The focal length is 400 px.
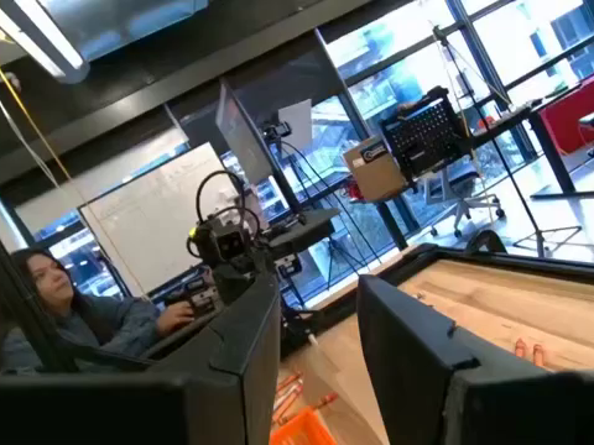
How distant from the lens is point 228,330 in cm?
7.1

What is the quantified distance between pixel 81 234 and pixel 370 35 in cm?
330.2

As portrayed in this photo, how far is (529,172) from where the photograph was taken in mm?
3891

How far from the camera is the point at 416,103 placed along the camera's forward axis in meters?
2.377

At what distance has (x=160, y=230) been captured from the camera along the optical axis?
3189 millimetres

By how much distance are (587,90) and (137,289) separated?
13.863ft

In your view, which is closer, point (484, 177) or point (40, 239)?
point (40, 239)

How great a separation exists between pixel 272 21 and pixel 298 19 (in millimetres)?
246

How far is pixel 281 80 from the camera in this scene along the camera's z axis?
3.791 m

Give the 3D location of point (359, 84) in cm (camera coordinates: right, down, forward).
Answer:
(61.8, -137.1, 399.9)

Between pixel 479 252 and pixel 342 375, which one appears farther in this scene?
pixel 479 252

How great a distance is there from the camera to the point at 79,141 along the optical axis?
331.2 cm

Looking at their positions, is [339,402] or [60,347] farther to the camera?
[60,347]

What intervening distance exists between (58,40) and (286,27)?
7.014ft

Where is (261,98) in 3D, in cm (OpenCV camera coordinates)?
(-33.3, -116.8, 376.0)

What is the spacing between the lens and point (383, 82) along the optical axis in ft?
13.285

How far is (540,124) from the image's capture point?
305.4cm
